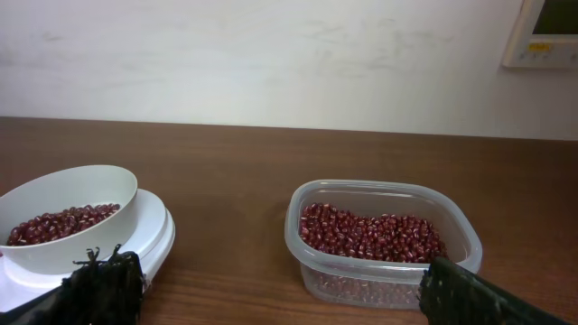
camera-to-point at (29, 251) distance - 0.218 m.
distance camera to the point at (421, 71) - 0.550 m.
point-to-point distance the point at (162, 178)–the point at (527, 105) - 0.679 m.
